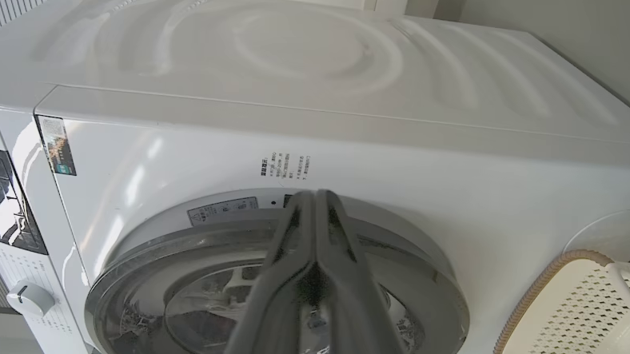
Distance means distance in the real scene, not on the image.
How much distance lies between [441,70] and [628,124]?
0.231 m

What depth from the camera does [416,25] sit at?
2.272 ft

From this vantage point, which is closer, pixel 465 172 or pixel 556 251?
pixel 465 172

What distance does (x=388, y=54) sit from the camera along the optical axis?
55.2 centimetres

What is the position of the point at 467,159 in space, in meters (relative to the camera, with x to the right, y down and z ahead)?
(0.144, -0.016, 0.376)

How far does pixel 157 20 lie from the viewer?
529mm

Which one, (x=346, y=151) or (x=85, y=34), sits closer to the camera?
(x=346, y=151)

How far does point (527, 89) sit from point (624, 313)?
0.319m

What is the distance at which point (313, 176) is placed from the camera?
0.380m

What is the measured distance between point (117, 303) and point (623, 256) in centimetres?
60.1

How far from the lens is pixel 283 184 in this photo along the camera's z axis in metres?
0.385

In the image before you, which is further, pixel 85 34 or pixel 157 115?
pixel 85 34

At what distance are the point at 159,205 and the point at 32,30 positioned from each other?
0.274 meters

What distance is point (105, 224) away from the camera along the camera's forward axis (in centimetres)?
40.9

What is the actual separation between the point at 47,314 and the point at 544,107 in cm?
70.0

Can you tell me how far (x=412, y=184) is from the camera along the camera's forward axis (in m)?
0.394

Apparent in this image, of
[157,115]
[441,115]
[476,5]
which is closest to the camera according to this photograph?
[157,115]

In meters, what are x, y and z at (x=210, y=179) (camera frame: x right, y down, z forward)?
(-0.102, 0.003, 0.379)

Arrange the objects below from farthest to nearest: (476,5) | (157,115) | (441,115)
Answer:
(476,5) > (441,115) > (157,115)

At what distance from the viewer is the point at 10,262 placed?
1.490 ft

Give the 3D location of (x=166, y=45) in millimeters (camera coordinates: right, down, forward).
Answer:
(-180, -160, 468)

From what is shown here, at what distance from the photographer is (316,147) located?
36.0 cm

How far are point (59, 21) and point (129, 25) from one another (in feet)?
0.281
